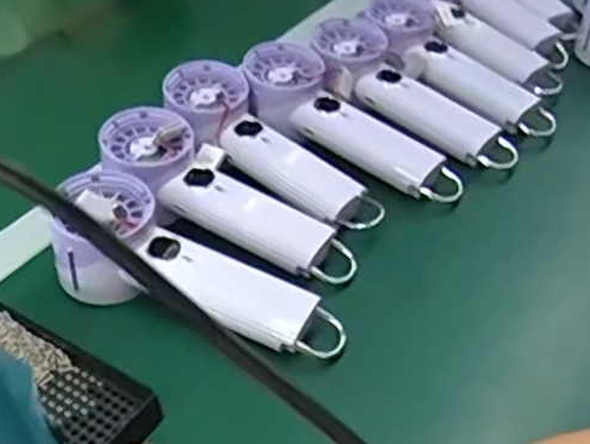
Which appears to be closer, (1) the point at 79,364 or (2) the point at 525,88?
(1) the point at 79,364

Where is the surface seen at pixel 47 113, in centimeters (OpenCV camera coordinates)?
(-43.0, -19.0, 134.0)

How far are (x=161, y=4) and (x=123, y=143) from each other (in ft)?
2.805

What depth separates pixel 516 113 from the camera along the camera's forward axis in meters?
0.612

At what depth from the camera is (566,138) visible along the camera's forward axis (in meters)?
0.617

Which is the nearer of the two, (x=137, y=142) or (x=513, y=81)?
(x=137, y=142)

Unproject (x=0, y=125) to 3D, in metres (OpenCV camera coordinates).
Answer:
(-0.495, -0.163, 1.298)

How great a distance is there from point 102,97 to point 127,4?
0.556ft

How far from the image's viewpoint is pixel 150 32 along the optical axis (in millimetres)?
1337

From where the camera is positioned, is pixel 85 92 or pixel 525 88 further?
pixel 85 92

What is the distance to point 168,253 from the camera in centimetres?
47.1

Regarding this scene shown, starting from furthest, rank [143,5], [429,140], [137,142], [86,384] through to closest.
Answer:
[143,5], [429,140], [137,142], [86,384]

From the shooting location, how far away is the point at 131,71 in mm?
1356

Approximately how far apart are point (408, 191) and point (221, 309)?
180 mm

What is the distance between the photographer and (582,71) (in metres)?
0.700

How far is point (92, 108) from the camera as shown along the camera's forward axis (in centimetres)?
136.5

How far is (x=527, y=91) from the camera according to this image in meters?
0.631

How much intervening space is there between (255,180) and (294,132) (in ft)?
0.189

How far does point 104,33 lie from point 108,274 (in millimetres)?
946

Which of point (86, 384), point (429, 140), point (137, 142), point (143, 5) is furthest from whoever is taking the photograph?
point (143, 5)

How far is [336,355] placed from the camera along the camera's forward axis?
1.475 feet

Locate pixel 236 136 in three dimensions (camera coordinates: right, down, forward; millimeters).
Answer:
(-43, -63, 561)
